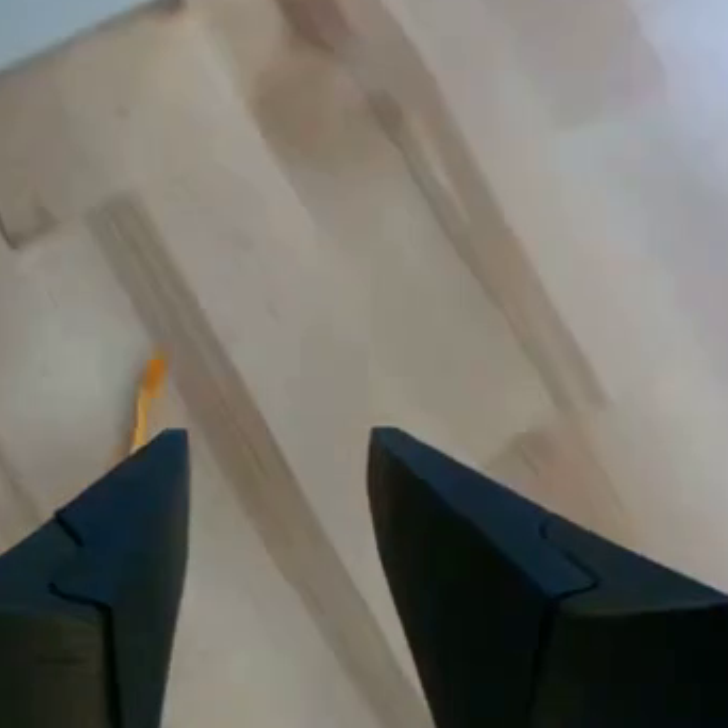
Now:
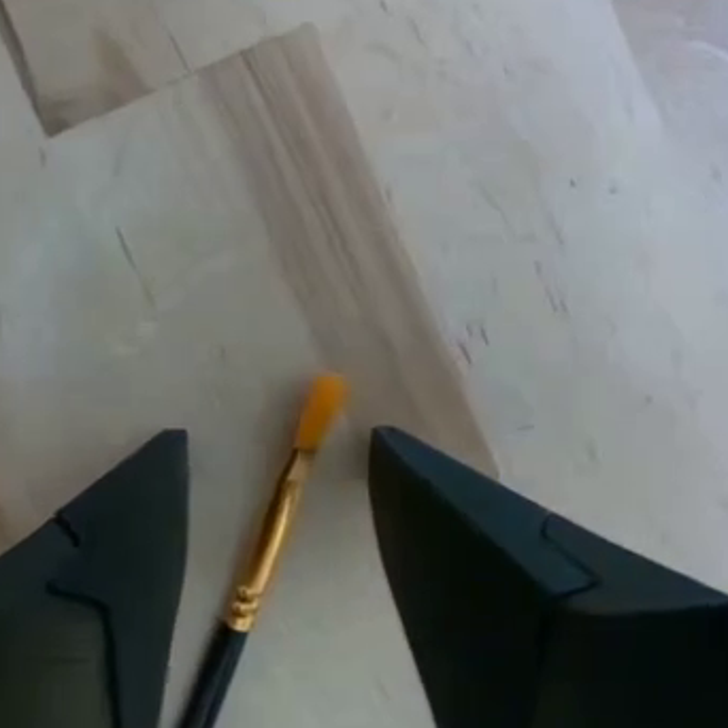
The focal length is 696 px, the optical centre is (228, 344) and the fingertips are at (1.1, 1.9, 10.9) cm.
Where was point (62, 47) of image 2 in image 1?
[17, 207]
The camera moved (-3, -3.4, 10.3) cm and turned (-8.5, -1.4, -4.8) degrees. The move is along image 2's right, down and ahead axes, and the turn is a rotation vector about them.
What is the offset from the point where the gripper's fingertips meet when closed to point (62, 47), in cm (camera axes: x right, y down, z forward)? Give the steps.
Match in image 1: (17, 207)
Lens distortion: small
With the camera's turn undone = (17, 207) rotated by (8.5, 1.4, 4.8) degrees = (44, 80)
Parallax in y = 80 - 47 = 33 px
Pixels from centre = 80 - 344 = -264 px
Depth = (focal length * move down - pixels from centre * move ahead) / parallax = (696 * (-3.4) - (-264) * 10.3) / 33 = (-2366.4 - (-2719.2)) / 33 = 352.8 / 33 = 10.7 cm
Right of the camera = (x - centre x) * depth / focal length = (62 - 228) * 10.7 / 696 = -2.6 cm
Down from the camera = (y - centre y) * depth / focal length = (47 - 344) * 10.7 / 696 = -4.6 cm
From the fingertips = (right, down, depth) - fingertips = (-2.6, -4.6, 10.7) - (1.1, 1.9, 10.9) = (-3.7, -6.5, -0.2) cm
Would the fingertips close on that exact spot? no
